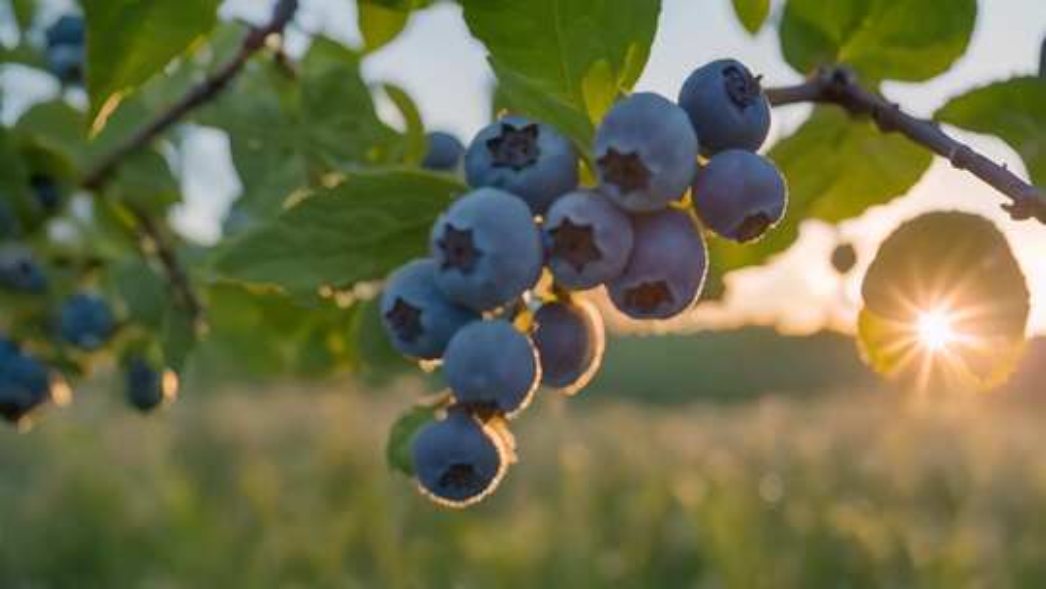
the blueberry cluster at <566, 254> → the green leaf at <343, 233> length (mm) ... 36
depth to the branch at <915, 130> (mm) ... 248
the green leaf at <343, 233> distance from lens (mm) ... 243
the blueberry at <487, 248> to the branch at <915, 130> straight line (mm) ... 66
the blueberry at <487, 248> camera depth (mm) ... 217
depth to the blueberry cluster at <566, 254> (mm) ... 221
